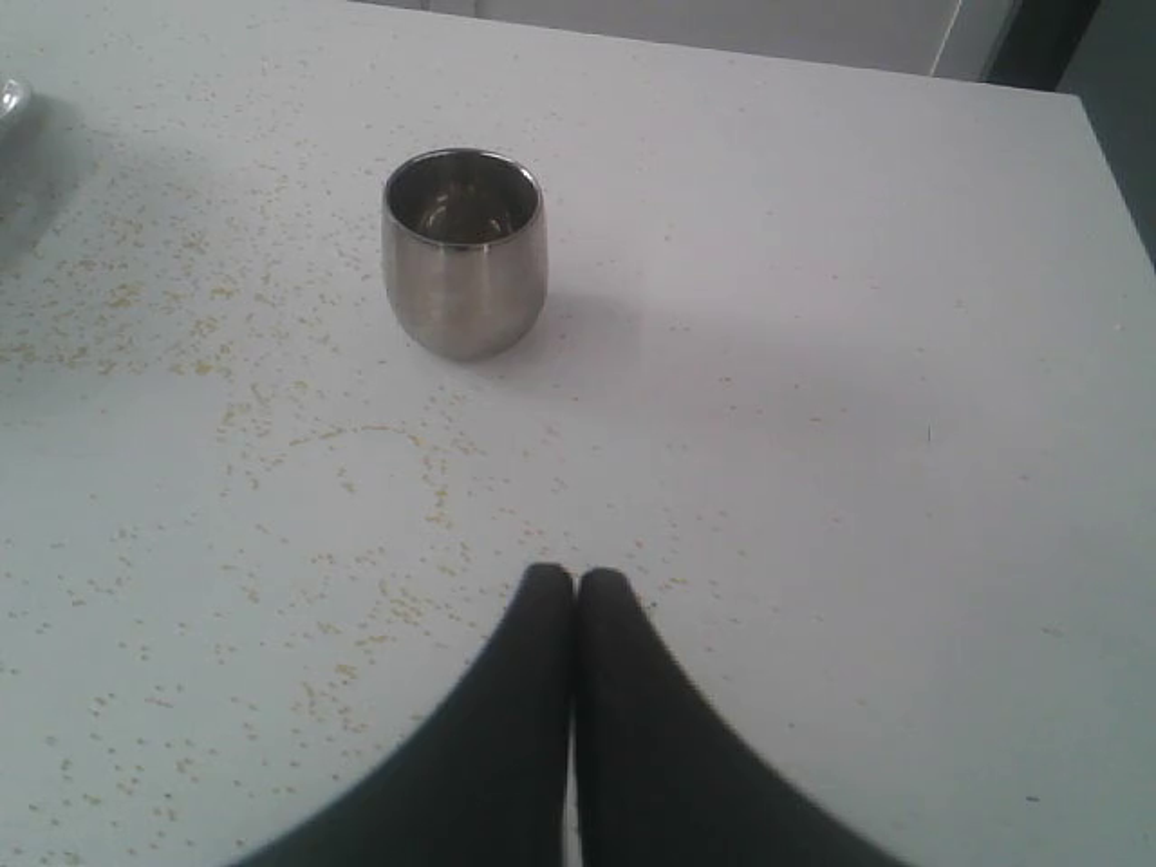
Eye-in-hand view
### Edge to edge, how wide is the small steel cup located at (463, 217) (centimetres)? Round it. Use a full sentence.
The span of the small steel cup located at (463, 217) from edge to edge is 7 centimetres.

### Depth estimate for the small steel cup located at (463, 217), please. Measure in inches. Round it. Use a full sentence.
From the lens, the small steel cup located at (463, 217) is about 16 inches away.

